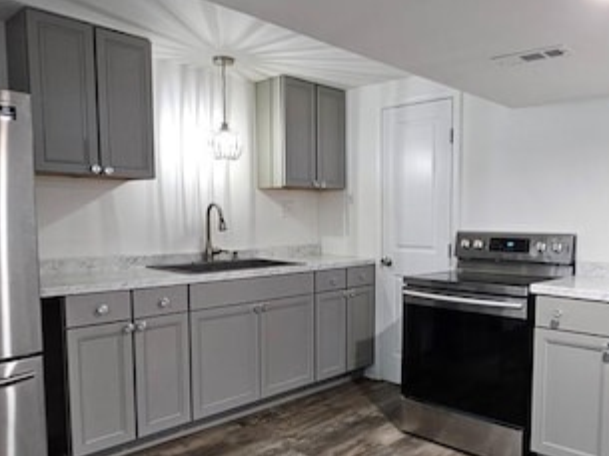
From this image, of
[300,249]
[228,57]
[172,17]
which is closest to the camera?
[172,17]

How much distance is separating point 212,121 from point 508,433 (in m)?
2.72

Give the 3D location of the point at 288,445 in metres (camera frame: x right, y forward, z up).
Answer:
(-0.07, 2.90, -1.19)

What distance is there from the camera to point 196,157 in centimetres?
381

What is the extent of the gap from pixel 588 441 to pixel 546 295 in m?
0.69

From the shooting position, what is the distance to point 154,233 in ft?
11.9

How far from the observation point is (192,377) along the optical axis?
9.87ft

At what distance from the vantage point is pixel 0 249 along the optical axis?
2246 millimetres

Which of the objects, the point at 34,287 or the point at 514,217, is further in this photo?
the point at 514,217

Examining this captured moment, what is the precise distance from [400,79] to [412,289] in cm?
162

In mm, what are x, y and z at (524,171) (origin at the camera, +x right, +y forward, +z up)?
(1340, 3122, 338)

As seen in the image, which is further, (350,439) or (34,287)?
(350,439)

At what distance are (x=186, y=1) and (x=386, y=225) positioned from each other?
1.99 m

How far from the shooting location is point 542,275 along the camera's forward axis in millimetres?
2820

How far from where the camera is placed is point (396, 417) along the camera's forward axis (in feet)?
10.6

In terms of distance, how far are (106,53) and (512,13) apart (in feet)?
6.93

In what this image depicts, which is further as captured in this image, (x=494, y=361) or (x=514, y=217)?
(x=514, y=217)

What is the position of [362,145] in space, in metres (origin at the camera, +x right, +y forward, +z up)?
(0.47, 4.08, 0.61)

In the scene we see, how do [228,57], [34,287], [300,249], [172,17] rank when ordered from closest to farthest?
[34,287] < [172,17] < [228,57] < [300,249]

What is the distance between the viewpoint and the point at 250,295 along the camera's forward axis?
324cm

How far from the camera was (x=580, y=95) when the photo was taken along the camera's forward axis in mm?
2755

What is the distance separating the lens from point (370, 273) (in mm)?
3944

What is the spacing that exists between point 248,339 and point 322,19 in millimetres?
1938
